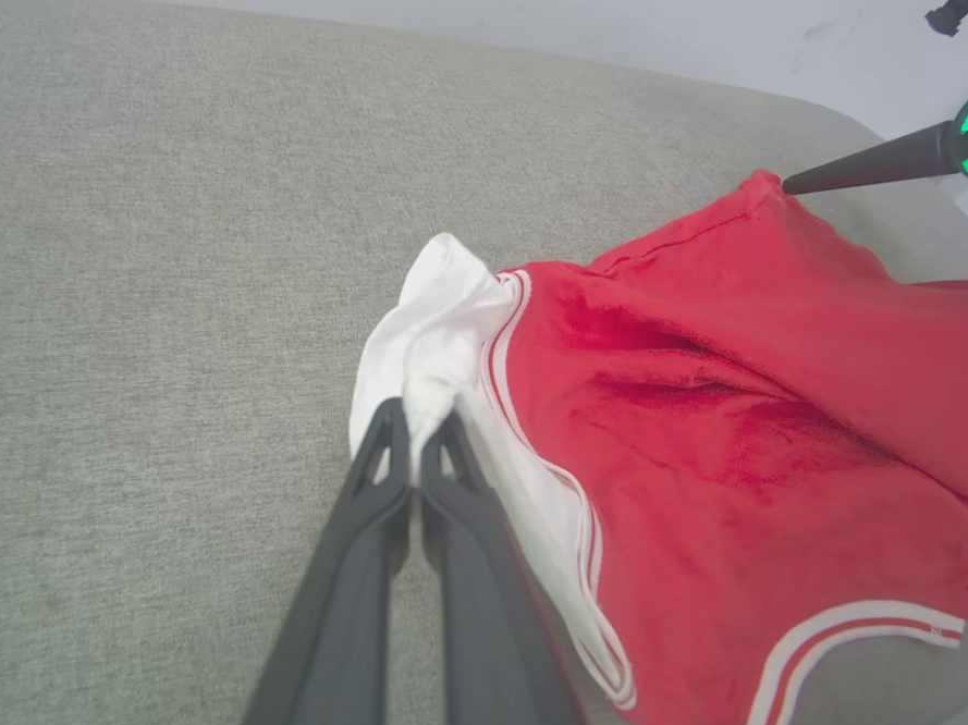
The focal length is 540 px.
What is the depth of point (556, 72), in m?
0.41
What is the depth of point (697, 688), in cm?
18.1
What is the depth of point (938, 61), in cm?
77.1
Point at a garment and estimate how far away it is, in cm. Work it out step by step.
Position in the image: (779, 412)
Edges: (671, 223), (885, 634)
Size in the image = sqrt((885 - 671)**2 + (634 - 223)**2) = 463 px
True size ~ 22.2 cm
Distance = focal length * true size / size in the image = 540 * 22.2 / 463 = 25.9 cm
